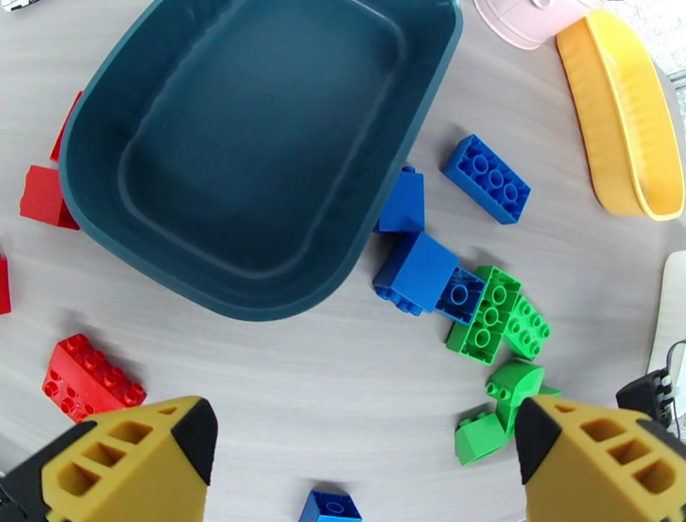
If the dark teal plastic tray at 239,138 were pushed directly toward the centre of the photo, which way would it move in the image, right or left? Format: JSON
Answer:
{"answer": "right"}
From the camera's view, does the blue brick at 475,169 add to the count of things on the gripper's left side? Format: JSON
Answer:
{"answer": "no"}
